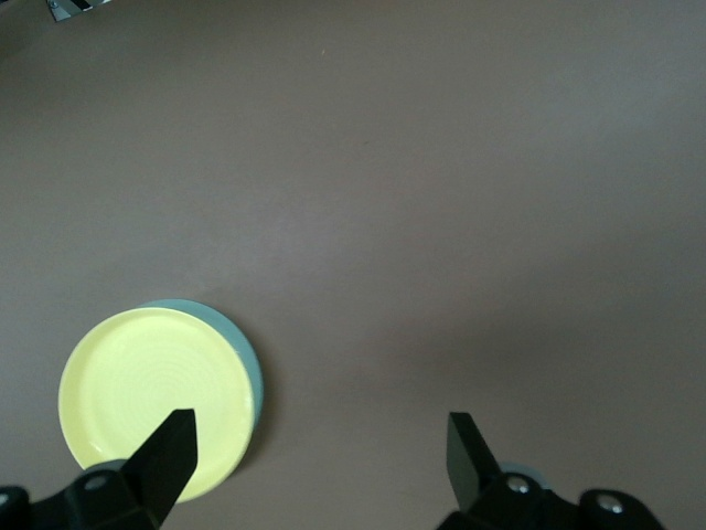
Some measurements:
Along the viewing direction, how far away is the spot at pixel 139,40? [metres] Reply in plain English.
The spot at pixel 139,40 appears at a camera distance of 0.439 m.

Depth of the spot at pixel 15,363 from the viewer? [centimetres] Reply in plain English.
Looking through the camera, the spot at pixel 15,363 is about 44.7 cm away.

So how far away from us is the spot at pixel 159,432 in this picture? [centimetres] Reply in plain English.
Measured from the camera, the spot at pixel 159,432 is 12.9 cm away.

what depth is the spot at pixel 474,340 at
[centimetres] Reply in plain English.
The spot at pixel 474,340 lies at roughly 41.8 cm from the camera.

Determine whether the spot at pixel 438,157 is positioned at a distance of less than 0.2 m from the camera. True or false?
False

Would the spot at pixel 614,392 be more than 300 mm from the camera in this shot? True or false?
True

